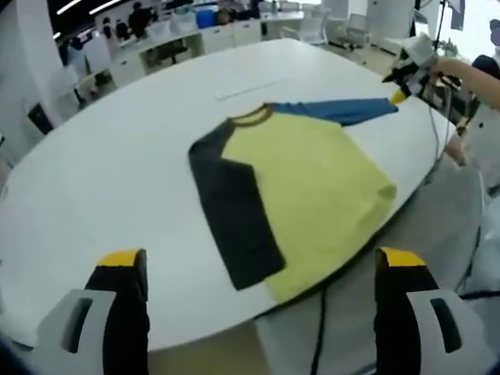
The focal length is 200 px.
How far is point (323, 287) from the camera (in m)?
0.252
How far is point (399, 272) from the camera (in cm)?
6.9
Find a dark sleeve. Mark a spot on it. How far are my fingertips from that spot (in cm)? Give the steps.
Where the fingertips would meet: at (255, 244), depth ~ 12.4 cm
Dark sleeve: at (227, 187), depth ~ 37.1 cm
Forward = object depth - fingertip depth = 37.1 - 12.4 = 24.7 cm
Right of the fingertips ~ -5.8 cm
Down from the fingertips ~ -1.1 cm
Straight-line distance = sqrt(forward**2 + right**2 + down**2) = sqrt(24.7**2 + (-5.8)**2 + (-1.1)**2) = 25.4 cm
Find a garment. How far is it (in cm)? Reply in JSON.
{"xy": [290, 190], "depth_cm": 36.9}
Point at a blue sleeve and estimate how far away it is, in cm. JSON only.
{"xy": [348, 112], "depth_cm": 53.2}
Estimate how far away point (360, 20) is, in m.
2.624
